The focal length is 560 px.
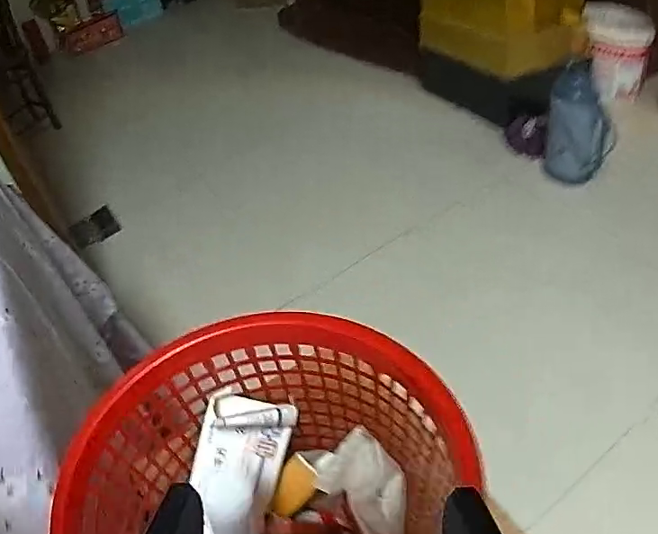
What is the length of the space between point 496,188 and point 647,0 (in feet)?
3.75

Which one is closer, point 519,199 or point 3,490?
point 3,490

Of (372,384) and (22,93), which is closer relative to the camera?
(372,384)

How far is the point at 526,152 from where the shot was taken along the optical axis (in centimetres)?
174.0

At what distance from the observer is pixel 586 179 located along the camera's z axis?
1.57 metres

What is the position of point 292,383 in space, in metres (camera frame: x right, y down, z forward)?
(-0.021, 0.067, 0.315)

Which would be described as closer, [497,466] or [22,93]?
[497,466]

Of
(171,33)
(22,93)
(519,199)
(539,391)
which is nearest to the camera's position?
(539,391)

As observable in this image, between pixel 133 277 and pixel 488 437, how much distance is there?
111.2 cm

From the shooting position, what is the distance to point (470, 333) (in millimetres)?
1251

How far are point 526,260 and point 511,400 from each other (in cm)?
43.7

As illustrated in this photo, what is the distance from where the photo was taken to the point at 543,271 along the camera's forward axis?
135.8 centimetres

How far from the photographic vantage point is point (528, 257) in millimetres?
1401

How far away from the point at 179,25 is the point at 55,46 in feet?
3.65

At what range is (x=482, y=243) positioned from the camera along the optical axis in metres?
1.47

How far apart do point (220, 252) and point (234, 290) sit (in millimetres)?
179

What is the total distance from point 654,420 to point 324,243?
977mm

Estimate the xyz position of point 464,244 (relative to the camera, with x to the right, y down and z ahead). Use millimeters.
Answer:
(364, -67, 1471)

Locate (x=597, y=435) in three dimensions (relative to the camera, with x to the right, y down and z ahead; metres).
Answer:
(0.559, 0.331, 1.010)

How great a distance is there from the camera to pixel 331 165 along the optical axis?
1.84 meters

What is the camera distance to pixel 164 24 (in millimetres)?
3610

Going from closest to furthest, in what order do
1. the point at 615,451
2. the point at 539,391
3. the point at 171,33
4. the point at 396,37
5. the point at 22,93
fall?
1. the point at 615,451
2. the point at 539,391
3. the point at 396,37
4. the point at 22,93
5. the point at 171,33

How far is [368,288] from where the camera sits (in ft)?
4.62
